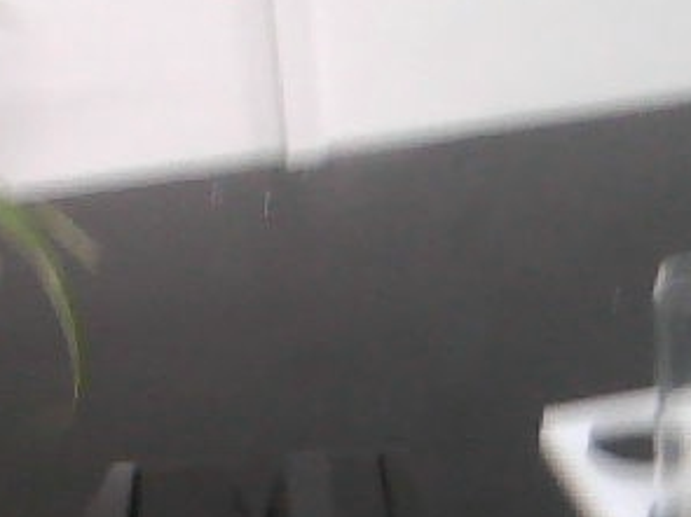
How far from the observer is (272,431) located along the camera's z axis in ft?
1.559

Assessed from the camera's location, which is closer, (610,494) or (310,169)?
(610,494)

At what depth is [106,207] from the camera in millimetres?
729

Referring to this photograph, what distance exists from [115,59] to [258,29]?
97 mm

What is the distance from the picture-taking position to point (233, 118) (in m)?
0.784

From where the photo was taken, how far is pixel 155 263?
25.24 inches

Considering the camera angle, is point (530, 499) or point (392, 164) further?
point (392, 164)

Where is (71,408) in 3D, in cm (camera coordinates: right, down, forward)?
(-12.1, 6.6, 50.2)

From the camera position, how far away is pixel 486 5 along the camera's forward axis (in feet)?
2.586

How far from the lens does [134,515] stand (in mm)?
106

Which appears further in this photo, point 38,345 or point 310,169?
point 310,169

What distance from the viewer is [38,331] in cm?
57.6

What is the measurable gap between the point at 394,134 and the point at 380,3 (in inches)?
3.62

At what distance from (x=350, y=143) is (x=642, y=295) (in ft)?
0.951

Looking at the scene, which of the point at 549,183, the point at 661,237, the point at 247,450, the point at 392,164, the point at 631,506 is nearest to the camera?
the point at 631,506

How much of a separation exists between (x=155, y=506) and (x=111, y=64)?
0.678 m

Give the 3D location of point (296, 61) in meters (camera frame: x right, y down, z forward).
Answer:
(-0.033, -0.132, 0.772)

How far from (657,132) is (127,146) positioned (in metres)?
0.350

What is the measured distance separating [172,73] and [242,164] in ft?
0.254

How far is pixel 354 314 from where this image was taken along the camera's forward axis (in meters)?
0.568

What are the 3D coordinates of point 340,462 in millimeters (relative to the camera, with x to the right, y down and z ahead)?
(0, 20, 112)

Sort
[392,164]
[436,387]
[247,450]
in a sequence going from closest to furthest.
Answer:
[247,450] < [436,387] < [392,164]

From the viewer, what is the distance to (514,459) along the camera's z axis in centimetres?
44.6
